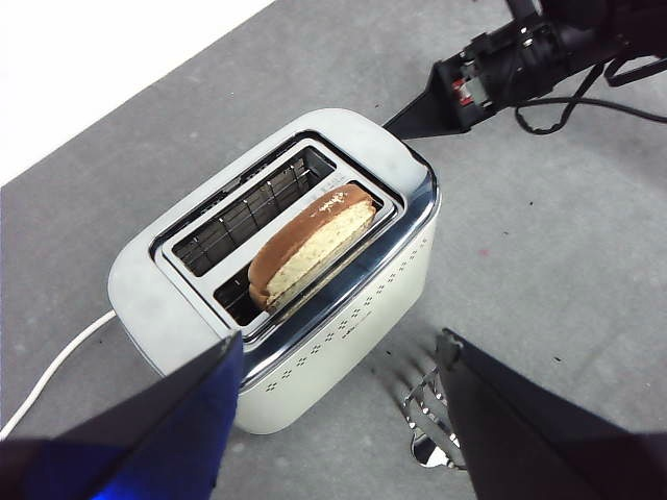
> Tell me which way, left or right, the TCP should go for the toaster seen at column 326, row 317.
Left for the toaster seen at column 326, row 317.
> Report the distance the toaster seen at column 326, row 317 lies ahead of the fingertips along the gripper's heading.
17.3 cm.
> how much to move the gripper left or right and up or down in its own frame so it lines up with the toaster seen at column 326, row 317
Move 1.0 cm left and 8.5 cm down.
